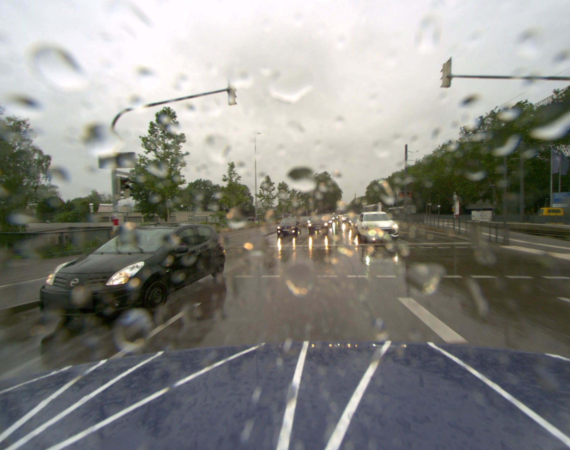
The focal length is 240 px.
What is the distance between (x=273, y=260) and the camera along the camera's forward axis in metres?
9.29

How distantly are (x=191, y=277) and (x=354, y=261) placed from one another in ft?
18.6

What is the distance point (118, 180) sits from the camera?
9.91 meters

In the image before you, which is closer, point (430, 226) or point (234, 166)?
point (430, 226)

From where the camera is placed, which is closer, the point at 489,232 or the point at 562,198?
the point at 489,232

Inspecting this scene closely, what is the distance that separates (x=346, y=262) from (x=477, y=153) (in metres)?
45.7

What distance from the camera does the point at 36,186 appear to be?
31.3m

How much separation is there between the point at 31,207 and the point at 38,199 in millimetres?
1427

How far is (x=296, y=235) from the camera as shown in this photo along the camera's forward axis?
64.6 feet

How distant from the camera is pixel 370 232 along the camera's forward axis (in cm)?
1232

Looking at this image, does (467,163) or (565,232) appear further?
(467,163)

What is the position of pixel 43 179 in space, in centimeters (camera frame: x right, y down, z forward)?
(-3048, -584, 3382)

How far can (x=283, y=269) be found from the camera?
25.1ft

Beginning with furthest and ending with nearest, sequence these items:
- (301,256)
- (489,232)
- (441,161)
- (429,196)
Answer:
(429,196) > (441,161) > (489,232) > (301,256)

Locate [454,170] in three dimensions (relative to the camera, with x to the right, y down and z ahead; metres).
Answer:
(33.06, -10.68, 44.21)

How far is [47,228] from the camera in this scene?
39410 mm

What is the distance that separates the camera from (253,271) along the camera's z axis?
25.1 ft

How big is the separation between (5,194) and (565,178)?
7417cm

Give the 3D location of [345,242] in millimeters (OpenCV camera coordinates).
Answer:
(3587, 1034, 13932)

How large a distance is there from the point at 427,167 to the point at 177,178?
70.8 m

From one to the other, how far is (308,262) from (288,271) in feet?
4.93

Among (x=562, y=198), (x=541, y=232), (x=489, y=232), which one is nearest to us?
(x=489, y=232)

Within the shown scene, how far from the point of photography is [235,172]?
91.2ft
